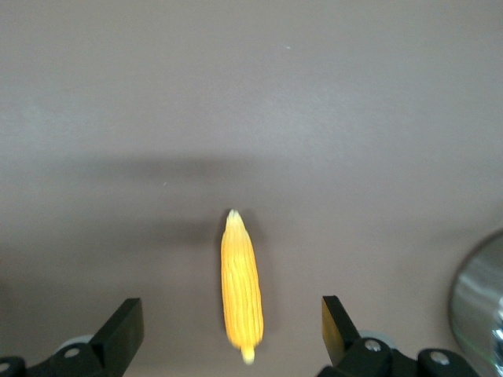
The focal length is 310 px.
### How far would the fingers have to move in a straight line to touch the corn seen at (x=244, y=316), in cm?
~24.1 cm

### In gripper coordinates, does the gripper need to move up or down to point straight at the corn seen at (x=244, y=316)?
down

